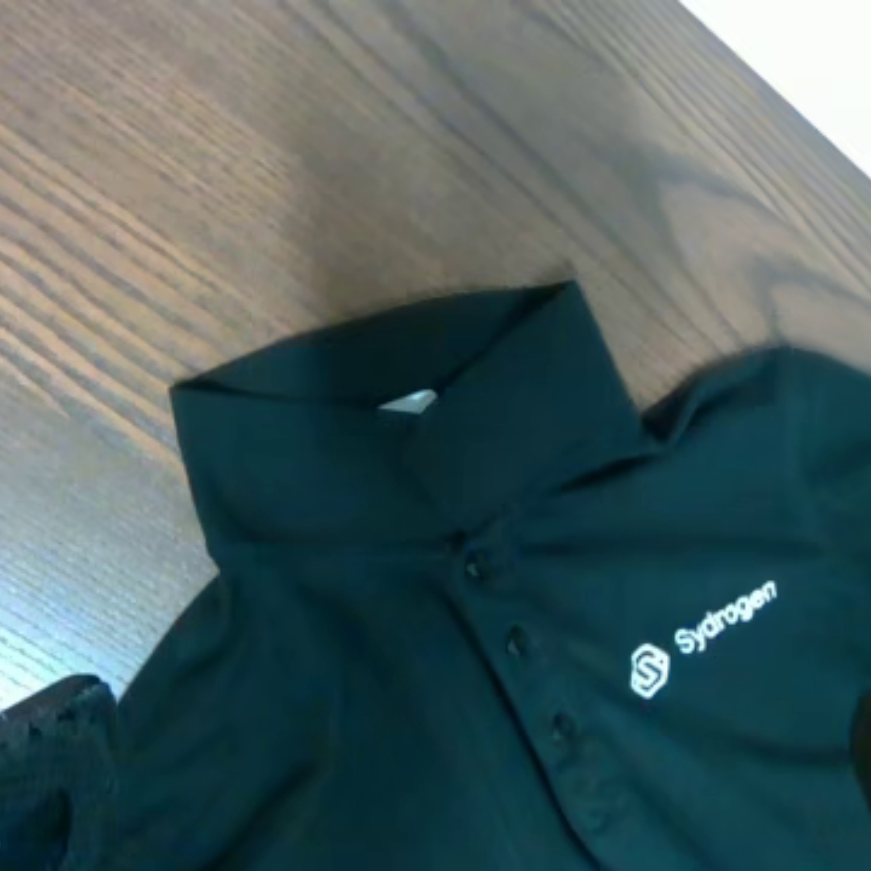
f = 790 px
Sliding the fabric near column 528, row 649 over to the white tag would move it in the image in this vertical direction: up.
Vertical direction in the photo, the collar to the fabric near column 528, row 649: down.
